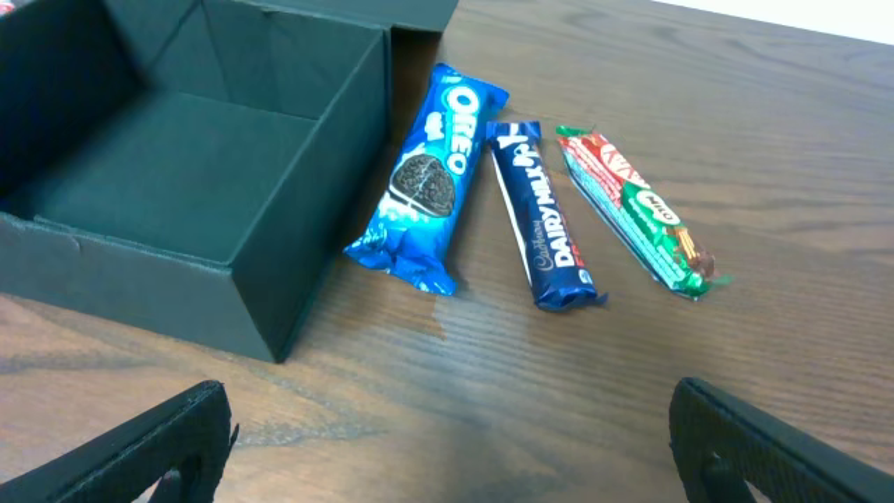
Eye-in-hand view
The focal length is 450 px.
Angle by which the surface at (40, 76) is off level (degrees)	89
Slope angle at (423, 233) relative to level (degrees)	25
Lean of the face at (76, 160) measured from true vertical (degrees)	88
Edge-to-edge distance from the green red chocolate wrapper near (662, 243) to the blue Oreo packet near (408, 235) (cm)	4
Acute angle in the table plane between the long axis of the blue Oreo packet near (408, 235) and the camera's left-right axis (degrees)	76
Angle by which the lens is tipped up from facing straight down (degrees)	38
